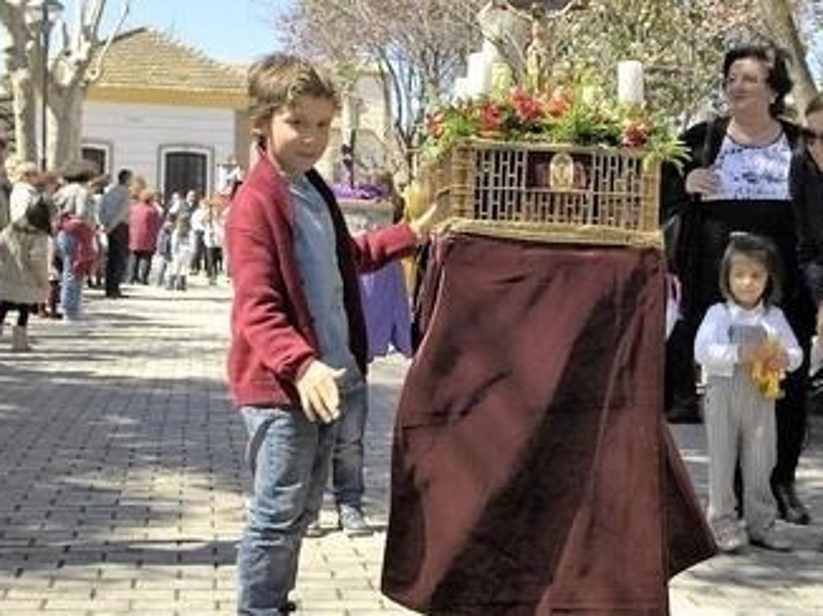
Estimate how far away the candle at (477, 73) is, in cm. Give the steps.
Endpoints: (479, 51), (477, 96)
True size ~ 12.5 cm
Apparent size = sqrt((479 - 477)**2 + (96 - 51)**2) = 45 px
Focal length ~ 1600 px
Distance from the camera = focal length * true size / apparent size = 1600 * 12.5 / 45 = 444.4 cm
